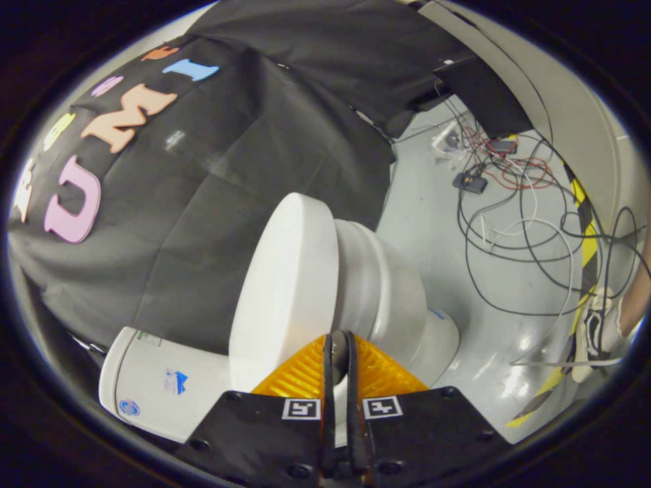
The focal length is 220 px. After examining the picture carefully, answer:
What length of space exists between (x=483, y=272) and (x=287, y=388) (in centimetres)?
51.5

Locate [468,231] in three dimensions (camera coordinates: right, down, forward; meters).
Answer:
(0.382, -0.043, 0.506)

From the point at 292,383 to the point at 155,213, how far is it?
27.43 inches

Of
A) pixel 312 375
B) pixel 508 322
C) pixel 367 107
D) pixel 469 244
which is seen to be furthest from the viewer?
pixel 367 107

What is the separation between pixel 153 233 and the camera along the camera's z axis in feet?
1.726

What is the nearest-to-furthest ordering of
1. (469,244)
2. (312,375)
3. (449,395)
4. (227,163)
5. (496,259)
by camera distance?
(449,395), (312,375), (496,259), (469,244), (227,163)

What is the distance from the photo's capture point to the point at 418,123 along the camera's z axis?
95.9 centimetres

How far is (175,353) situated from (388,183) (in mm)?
1113

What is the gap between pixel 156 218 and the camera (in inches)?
20.84

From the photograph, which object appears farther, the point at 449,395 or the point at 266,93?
the point at 266,93

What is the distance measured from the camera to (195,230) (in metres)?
0.601

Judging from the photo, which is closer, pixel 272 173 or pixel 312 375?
pixel 312 375

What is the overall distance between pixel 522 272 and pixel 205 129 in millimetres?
1025

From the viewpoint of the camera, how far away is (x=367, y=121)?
0.980 meters

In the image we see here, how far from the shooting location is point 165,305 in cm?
53.3

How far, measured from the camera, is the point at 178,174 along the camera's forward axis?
1.839 feet

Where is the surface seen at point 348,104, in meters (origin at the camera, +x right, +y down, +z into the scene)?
(0.103, -0.830, 0.930)

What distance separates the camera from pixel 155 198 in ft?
1.718

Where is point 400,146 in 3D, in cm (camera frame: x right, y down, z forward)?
(39.6, -61.2, 105.1)

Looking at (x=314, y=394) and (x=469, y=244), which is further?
(x=469, y=244)

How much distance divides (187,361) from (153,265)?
13.97 inches

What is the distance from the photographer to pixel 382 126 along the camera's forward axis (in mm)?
1016

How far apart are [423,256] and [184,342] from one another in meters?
0.826
